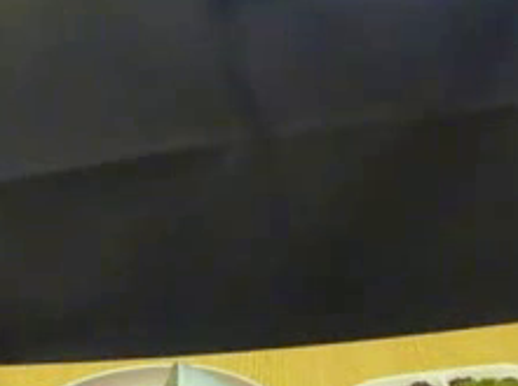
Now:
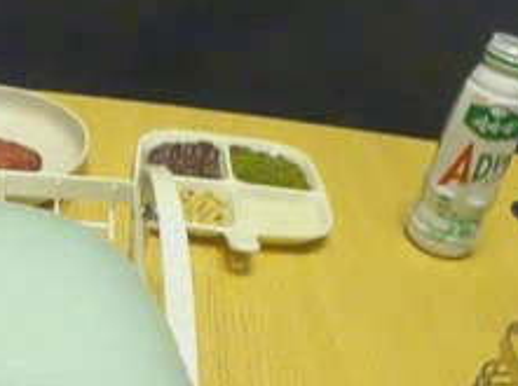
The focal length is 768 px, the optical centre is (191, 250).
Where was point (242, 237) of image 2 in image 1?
out of view
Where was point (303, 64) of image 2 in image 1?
[505, 243]
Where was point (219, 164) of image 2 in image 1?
out of view
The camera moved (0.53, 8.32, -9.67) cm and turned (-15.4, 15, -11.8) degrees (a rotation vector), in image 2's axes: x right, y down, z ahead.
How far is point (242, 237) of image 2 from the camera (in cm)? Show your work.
Match in image 1: out of view, so can't triangulate
Depth ≈ 53.6 cm
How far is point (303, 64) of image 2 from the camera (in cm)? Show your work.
Match in image 1: (505, 243)
Lens distortion: too large to triangulate
Depth ≈ 85.6 cm
